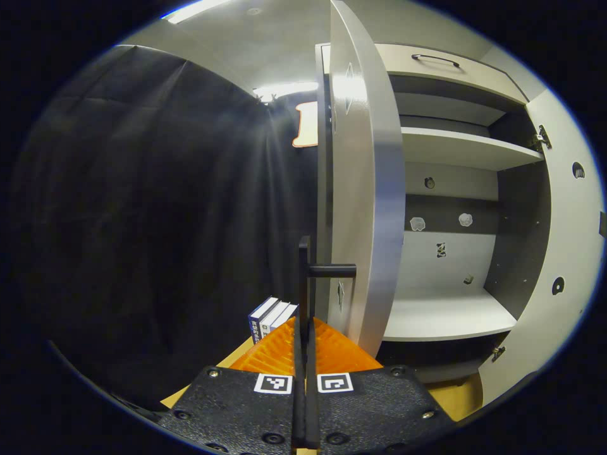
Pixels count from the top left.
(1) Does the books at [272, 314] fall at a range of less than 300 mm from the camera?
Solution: No.
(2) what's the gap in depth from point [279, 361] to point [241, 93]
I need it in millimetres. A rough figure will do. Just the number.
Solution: 659
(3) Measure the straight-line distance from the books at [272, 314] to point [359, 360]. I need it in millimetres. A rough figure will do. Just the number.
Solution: 564
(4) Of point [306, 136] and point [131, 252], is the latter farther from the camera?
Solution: No.
